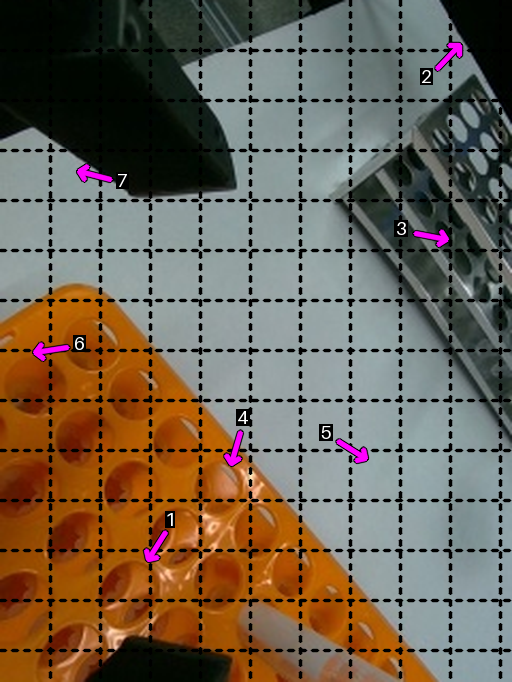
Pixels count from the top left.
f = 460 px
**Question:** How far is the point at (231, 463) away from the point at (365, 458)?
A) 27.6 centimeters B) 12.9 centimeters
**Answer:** B

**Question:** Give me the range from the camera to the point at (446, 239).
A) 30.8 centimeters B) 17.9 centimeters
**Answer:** A

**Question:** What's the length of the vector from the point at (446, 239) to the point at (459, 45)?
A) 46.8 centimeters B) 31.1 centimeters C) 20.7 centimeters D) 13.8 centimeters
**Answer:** B

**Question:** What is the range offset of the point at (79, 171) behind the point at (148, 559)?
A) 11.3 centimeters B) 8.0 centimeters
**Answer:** B

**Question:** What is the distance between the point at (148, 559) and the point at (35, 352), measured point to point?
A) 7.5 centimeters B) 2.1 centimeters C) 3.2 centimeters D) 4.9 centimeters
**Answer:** A

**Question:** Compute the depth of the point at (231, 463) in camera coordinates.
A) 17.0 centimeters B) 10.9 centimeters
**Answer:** A

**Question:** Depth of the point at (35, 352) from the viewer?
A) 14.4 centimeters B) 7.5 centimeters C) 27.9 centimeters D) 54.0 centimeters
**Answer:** A

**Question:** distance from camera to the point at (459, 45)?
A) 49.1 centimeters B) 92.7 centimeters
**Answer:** A

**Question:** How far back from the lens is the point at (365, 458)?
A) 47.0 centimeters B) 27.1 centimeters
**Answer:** B

